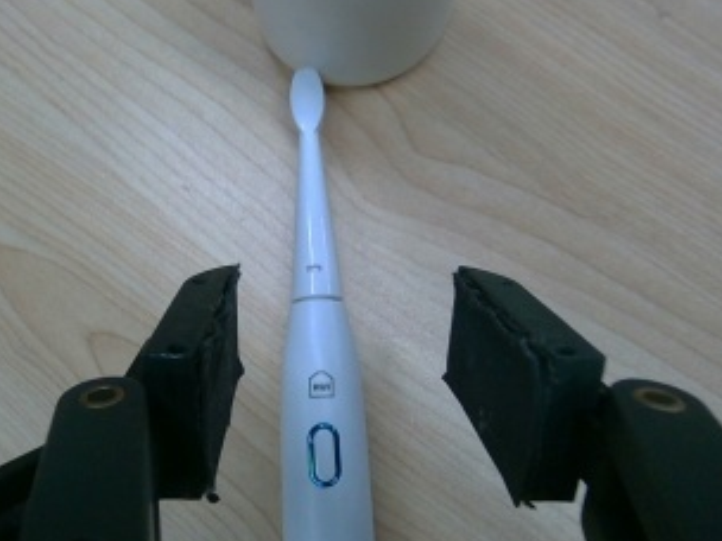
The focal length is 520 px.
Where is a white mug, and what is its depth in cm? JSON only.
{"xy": [357, 29], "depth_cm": 15.5}
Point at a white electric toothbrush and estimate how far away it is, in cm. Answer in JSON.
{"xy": [317, 345], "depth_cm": 14.4}
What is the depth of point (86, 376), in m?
0.17
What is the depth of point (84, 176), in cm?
18.6
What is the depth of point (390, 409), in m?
0.16
